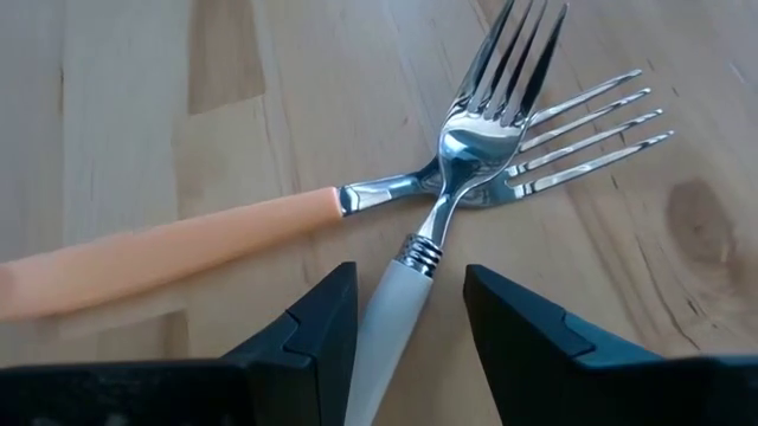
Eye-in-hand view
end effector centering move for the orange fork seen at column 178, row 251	left 2.8 inches / up 0.3 inches
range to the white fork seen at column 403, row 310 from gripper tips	0.6 inches
